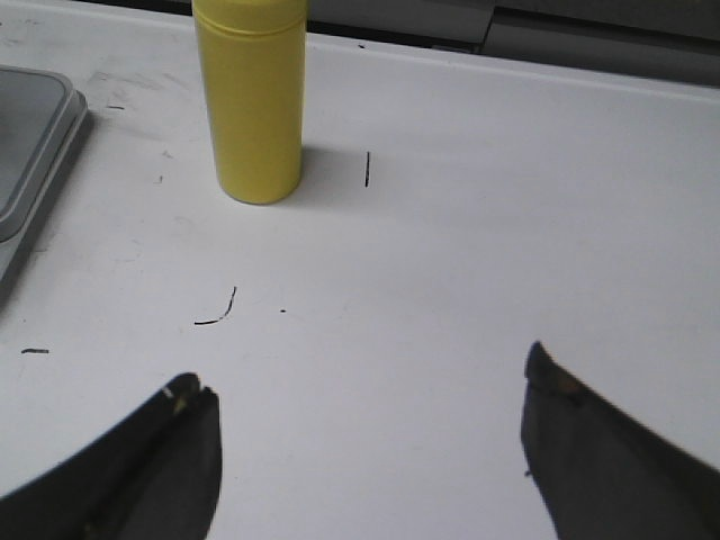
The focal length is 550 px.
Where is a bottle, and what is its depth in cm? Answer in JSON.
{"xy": [251, 39], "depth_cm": 29.5}
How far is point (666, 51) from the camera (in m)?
0.537
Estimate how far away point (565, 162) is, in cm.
47.7
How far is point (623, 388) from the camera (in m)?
0.363
